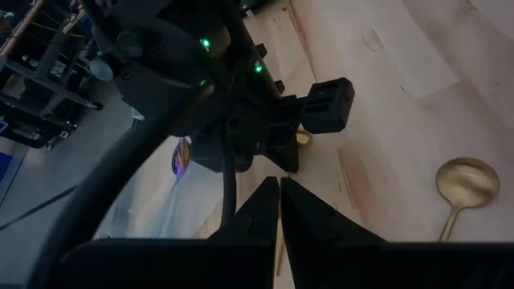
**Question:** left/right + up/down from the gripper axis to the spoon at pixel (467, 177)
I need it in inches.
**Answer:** 6.1 right; 1.5 down

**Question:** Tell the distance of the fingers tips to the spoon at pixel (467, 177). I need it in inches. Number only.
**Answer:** 7.2

